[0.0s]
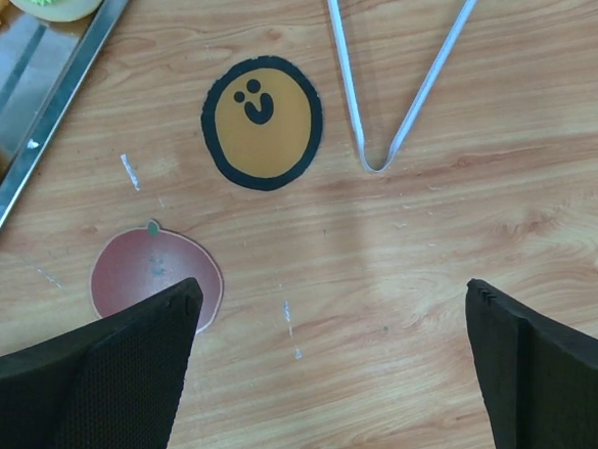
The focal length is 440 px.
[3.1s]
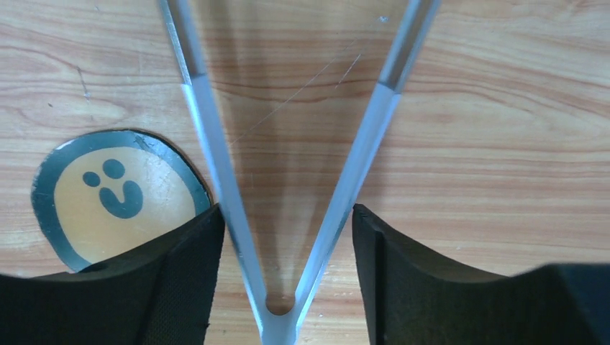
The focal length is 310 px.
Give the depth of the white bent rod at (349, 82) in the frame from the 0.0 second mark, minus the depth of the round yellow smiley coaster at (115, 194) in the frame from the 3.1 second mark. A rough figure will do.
149 mm.

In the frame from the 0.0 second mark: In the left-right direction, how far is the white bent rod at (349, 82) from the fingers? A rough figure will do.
Right: 3 mm.

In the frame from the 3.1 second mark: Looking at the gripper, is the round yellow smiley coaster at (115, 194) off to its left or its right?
Left.

